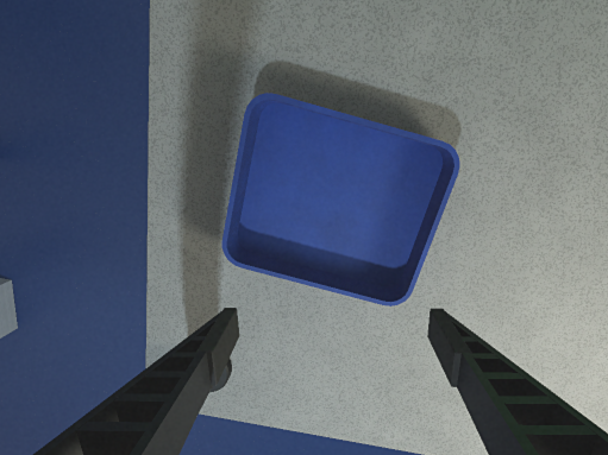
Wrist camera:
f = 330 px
Give me the range from the camera to the bin @ <334, 200>. Answer in a sentence. -> The bin @ <334, 200> sits about 0.489 m away.
Of the two, the surface at <117, 384> and the surface at <211, 64>, which one is farther back? Answer in a sentence. -> The surface at <117, 384> sits farther back.
Please estimate how far the surface at <11, 185> lies from the bin @ <334, 200>. Answer in a sentence. -> It's about 1.431 m.
Depth estimate for the surface at <11, 185>, please. Answer in a sentence. -> It's roughly 1.340 m from the lens.
